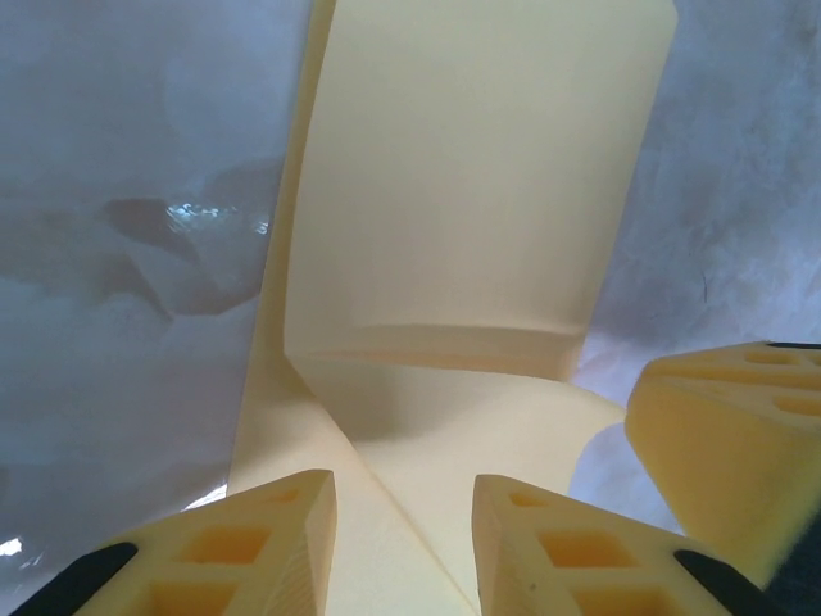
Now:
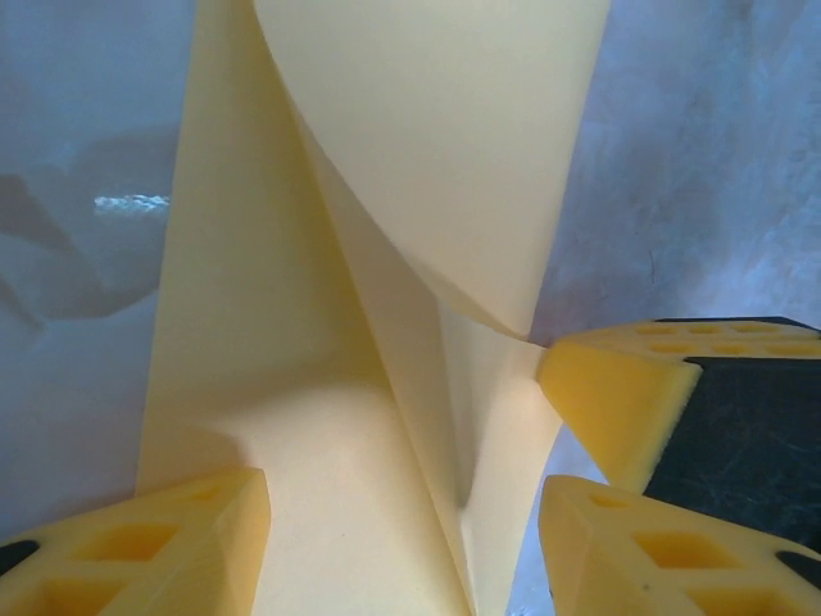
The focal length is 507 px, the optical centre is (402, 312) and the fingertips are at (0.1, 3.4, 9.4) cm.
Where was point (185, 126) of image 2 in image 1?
[287, 161]
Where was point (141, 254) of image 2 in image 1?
[248, 263]
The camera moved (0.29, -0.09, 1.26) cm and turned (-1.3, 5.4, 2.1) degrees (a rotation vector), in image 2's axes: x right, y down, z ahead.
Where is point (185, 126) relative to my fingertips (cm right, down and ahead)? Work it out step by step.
In image 1: (287, 161)
Lens distortion: small
Without the rotation = (287, 161) rotated by (1.3, -5.4, -2.1) degrees = (229, 149)
Disparity in x = 229 − 185 = 44 px
Pixels from centre = 229 − 402 = -173 px
Depth = (focal length × move right − pixels from centre × move ahead) / disparity = (507 × 0.29 − (-173) × 1.26) / 44 = (147.03 − (-217.98)) / 44 = 365.01 / 44 = 8.3 cm
Right of the camera = (x − centre x) × depth / focal length = (185 − 402) × 8.3 / 507 = -3.6 cm
Down from the camera = (y − centre y) × depth / focal length = (126 − 312) × 8.3 / 507 = -3.0 cm
Offset = (right, down, depth) − fingertips = (-3.6, -3.0, 8.3) − (0.1, 3.4, 9.4) = (-3.7, -6.4, -1.1) cm
Between the fingers? no
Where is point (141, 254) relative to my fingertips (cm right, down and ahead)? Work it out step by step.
In image 1: (248, 263)
Lens distortion: small
Without the rotation = (248, 263) rotated by (1.3, -5.4, -2.1) degrees = (192, 256)
Disparity in x = 192 − 141 = 51 px
Pixels from centre = 192 − 402 = -210 px
Depth = (focal length × move right − pixels from centre × move ahead) / disparity = (507 × 0.29 − (-210) × 1.26) / 51 = (147.03 − (-264.6)) / 51 = 411.63 / 51 = 8.1 cm
Right of the camera = (x − centre x) × depth / focal length = (141 − 402) × 8.1 / 507 = -4.2 cm
Down from the camera = (y − centre y) × depth / focal length = (254 − 312) × 8.1 / 507 = -0.9 cm
Offset = (right, down, depth) − fingertips = (-4.2, -0.9, 8.1) − (0.1, 3.4, 9.4) = (-4.3, -4.3, -1.3) cm
Between the fingers? no
